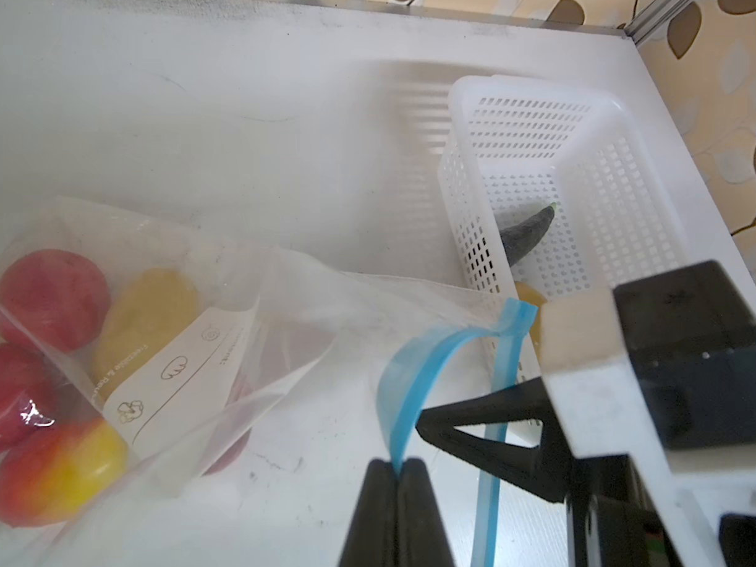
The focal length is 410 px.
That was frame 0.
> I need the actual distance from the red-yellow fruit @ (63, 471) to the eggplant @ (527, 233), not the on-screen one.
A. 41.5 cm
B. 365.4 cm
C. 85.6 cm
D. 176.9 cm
A. 41.5 cm
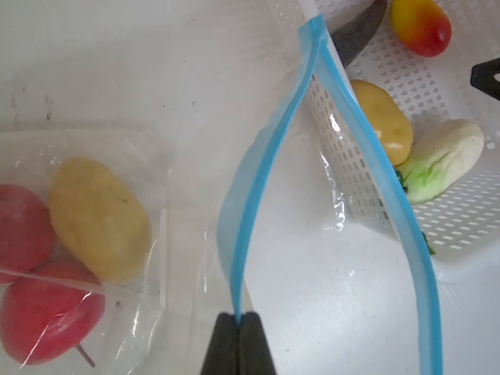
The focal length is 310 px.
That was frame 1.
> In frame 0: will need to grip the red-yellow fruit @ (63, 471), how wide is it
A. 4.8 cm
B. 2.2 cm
A. 4.8 cm
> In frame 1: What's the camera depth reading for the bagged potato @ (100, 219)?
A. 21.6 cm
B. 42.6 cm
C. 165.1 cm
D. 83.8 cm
A. 21.6 cm
